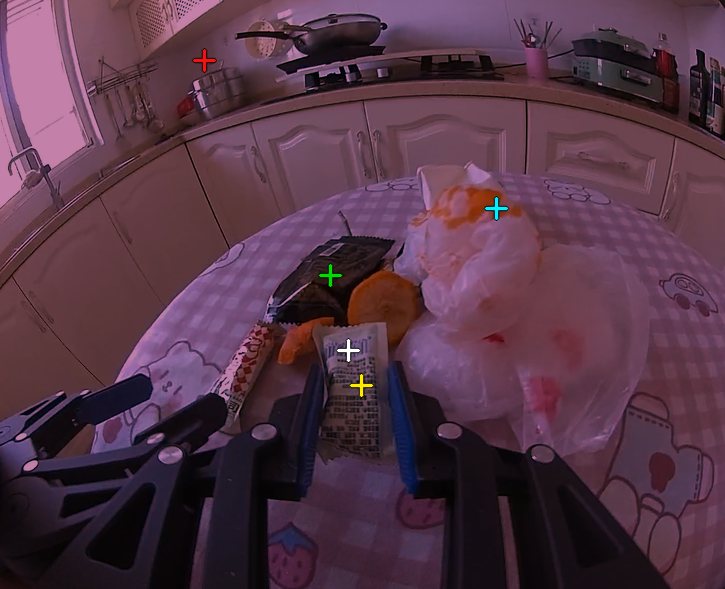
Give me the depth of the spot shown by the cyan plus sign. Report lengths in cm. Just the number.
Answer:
8.8
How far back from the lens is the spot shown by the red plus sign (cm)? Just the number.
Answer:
124.0
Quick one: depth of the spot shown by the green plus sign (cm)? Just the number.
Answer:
19.2
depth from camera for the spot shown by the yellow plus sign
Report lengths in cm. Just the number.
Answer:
12.0
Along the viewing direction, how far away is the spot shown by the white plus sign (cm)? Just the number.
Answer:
13.2
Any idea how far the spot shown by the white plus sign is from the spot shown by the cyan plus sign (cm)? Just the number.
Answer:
8.2
